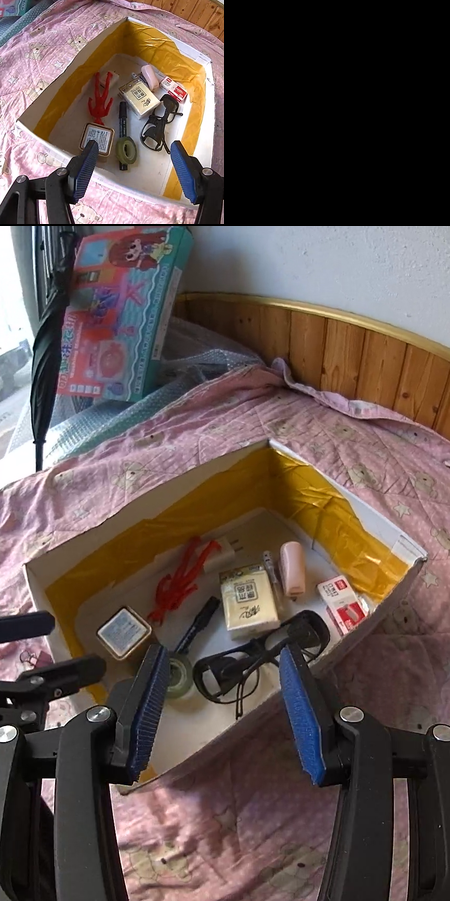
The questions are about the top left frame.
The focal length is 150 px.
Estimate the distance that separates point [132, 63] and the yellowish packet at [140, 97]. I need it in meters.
0.125 m
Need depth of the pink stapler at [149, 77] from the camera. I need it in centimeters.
31.3 cm
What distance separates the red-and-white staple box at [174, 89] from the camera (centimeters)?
33.4 cm
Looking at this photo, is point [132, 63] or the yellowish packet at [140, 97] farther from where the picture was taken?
point [132, 63]
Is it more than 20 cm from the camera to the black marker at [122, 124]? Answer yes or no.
yes
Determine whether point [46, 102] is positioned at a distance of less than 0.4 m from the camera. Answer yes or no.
yes
